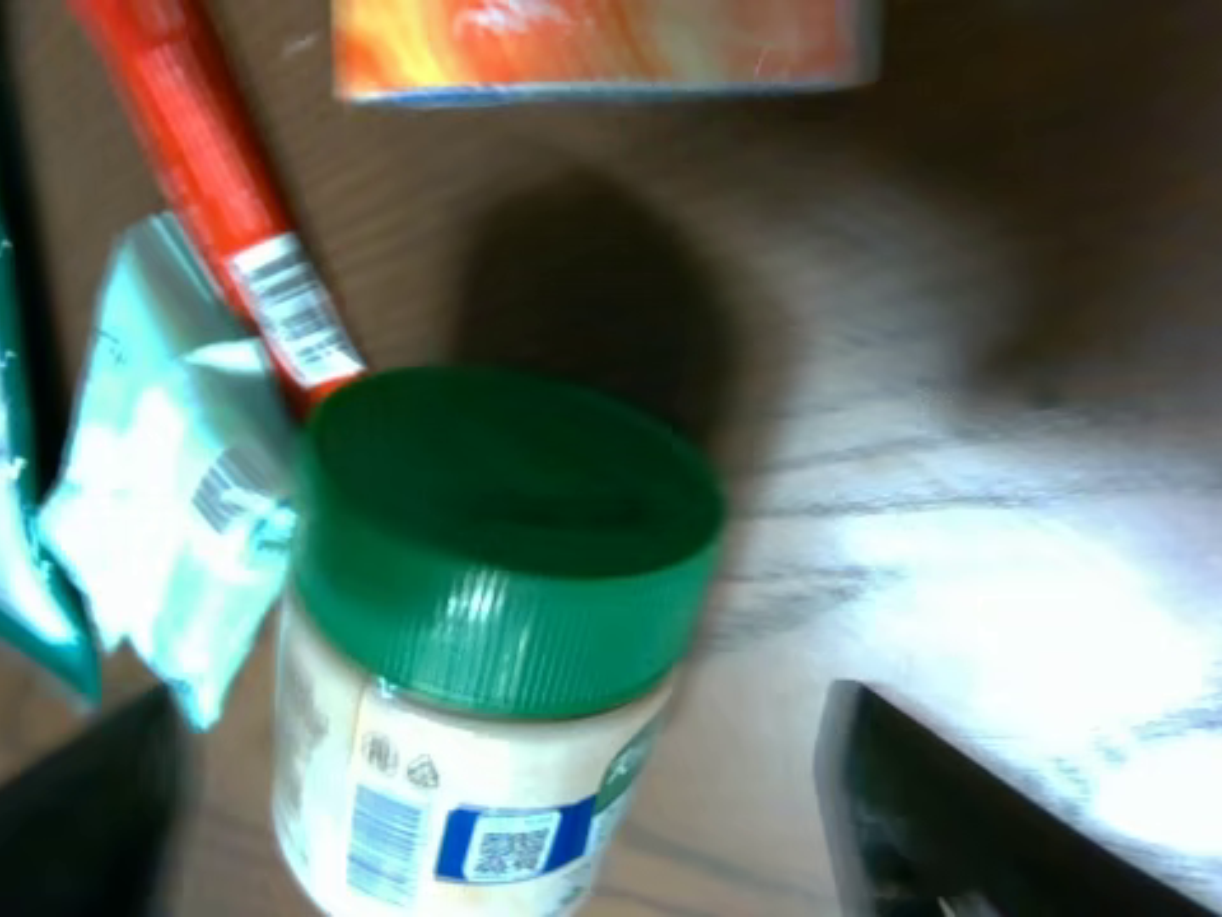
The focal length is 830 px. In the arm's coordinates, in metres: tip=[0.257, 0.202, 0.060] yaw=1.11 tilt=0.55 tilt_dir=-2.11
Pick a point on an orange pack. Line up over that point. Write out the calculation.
Orange pack: pixel (439, 52)
Where the gripper would land: (516, 739)
Gap right in the picture: about -0.035 m
Gap up in the picture: about 0.077 m
Picture right, in the arm's axes = (cos(yaw), sin(yaw)) = (cos(1.11), sin(1.11)) = (0.445, 0.896)
Picture up, in the arm's axes = (-sin(yaw), cos(yaw)) = (-0.896, 0.445)
Move = gap right * picture right + gap up * picture up = -0.035 * (0.445, 0.896) + 0.077 * (-0.896, 0.445) = (-0.085, 0.003) m
Target = tip + move = (0.257, 0.202) + (-0.085, 0.003) = (0.172, 0.205) m
Distance to move = sqrt((-0.085)^2 + 0.003^2) = 0.085 m
Lined up already (within 0.02 m)? 0.085 >= 0.02, so no
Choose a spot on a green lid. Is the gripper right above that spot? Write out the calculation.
Green lid: pixel (512, 508)
Where the gripper would land: (516, 739)
Gap right in the picture: about -0.007 m
Gap up in the picture: about 0.025 m
Picture right, in the arm's axes = (cos(yaw), sin(yaw)) = (cos(1.11), sin(1.11)) = (0.445, 0.896)
Picture up, in the arm's axes = (-sin(yaw), cos(yaw)) = (-0.896, 0.445)
Move = gap right * picture right + gap up * picture up = -0.007 * (0.445, 0.896) + 0.025 * (-0.896, 0.445) = (-0.026, 0.005) m
Target = tip + move = (0.257, 0.202) + (-0.026, 0.005) = (0.231, 0.207) m
Distance to move = sqrt((-0.026)^2 + 0.005^2) = 0.026 m
Lined up (within 0.02 m)? 0.026 >= 0.02, so no
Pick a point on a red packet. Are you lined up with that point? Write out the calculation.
Red packet: pixel (273, 268)
Where the gripper would land: (516, 739)
Gap right in the picture: about -0.095 m
Gap up in the picture: about 0.039 m
Picture right, in the arm's axes = (cos(yaw), sin(yaw)) = (cos(1.11), sin(1.11)) = (0.445, 0.896)
Picture up, in the arm's axes = (-sin(yaw), cos(yaw)) = (-0.896, 0.445)
Move = gap right * picture right + gap up * picture up = -0.095 * (0.445, 0.896) + 0.039 * (-0.896, 0.445) = (-0.077, -0.068) m
Target = tip + move = (0.257, 0.202) + (-0.077, -0.068) = (0.180, 0.134) m
Distance to move = sqrt((-0.077)^2 + (-0.068)^2) = 0.103 m
Lined up (within 0.02 m)? 0.103 >= 0.02, so no
